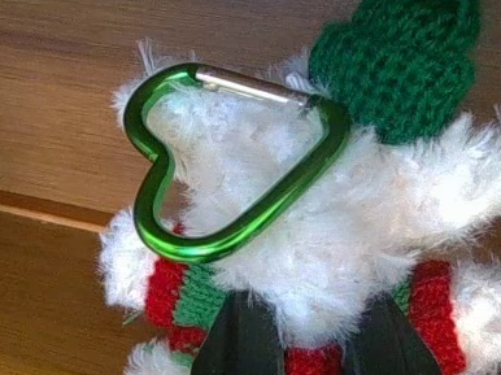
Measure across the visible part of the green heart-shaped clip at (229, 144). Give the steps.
True size ≈ 3.4 cm
Edges: (198, 261), (248, 78)
Size in pixels = √((248 − 198)² + (261 − 78)²) = 190 px
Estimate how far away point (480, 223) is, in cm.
9.5
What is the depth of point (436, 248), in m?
0.10
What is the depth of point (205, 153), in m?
0.09
